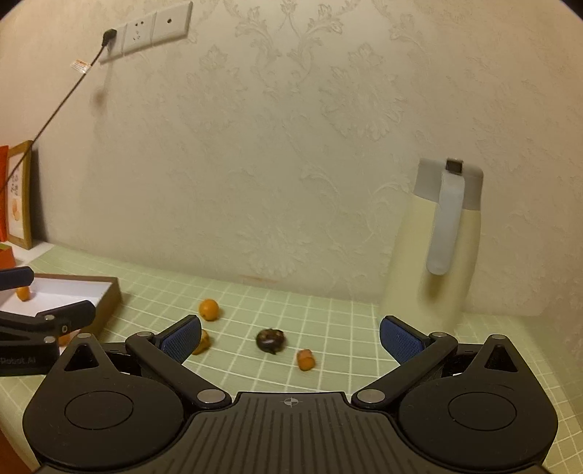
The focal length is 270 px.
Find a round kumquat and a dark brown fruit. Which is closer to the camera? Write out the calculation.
Round kumquat: pixel (209, 309), depth ~ 39.7 cm
Dark brown fruit: pixel (270, 341), depth ~ 34.8 cm
Depths: 34.8 < 39.7
Answer: dark brown fruit
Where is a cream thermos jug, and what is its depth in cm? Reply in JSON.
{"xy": [441, 255], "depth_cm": 26.1}
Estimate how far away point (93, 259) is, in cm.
54.6
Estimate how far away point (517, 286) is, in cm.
42.2
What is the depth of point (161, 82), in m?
0.416
